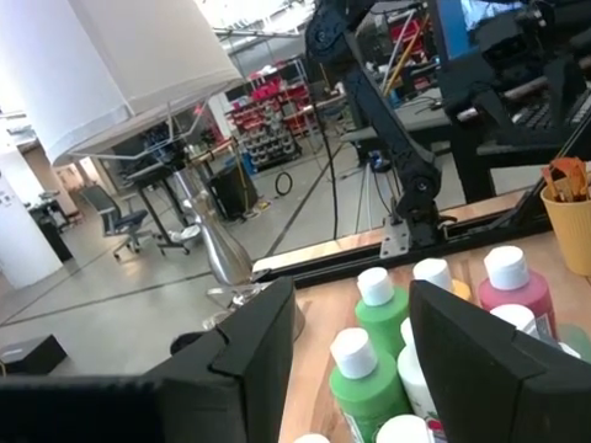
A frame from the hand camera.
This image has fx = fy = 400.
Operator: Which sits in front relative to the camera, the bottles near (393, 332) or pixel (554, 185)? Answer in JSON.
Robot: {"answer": "bottles near (393, 332)"}
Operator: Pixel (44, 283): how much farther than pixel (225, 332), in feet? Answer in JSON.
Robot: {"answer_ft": 17.0}
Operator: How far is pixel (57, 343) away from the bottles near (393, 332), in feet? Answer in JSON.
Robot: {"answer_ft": 11.3}
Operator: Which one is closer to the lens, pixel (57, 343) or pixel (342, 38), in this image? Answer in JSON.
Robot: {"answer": "pixel (342, 38)"}
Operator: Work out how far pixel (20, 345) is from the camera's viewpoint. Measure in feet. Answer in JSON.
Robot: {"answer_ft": 10.3}
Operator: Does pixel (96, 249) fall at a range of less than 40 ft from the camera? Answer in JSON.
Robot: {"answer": true}
